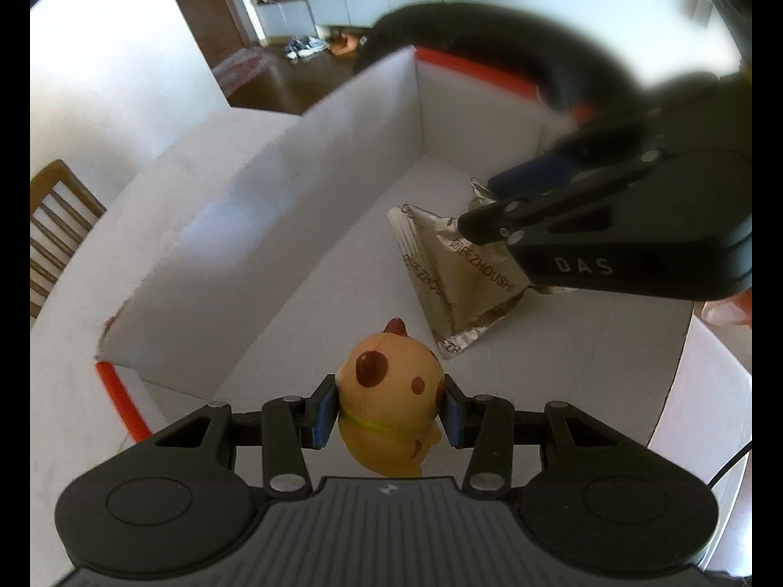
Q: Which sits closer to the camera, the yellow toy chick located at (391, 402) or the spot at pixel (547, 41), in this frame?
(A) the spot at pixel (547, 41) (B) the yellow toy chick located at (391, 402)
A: (B)
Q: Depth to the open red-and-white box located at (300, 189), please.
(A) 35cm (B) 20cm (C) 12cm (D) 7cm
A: (B)
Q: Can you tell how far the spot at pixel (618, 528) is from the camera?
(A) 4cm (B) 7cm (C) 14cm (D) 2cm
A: (A)
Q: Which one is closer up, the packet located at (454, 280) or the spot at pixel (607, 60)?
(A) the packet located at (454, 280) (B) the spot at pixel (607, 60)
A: (A)
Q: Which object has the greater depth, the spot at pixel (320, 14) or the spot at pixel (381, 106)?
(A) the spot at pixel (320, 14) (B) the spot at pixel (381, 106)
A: (A)
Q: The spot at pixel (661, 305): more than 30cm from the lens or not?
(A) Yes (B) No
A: (B)
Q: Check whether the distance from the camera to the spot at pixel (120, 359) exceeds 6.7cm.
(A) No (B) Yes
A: (B)
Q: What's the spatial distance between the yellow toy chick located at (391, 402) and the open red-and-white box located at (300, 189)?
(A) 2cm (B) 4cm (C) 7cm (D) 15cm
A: (D)
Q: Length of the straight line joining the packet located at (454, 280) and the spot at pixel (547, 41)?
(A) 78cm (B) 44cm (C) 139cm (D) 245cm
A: (B)
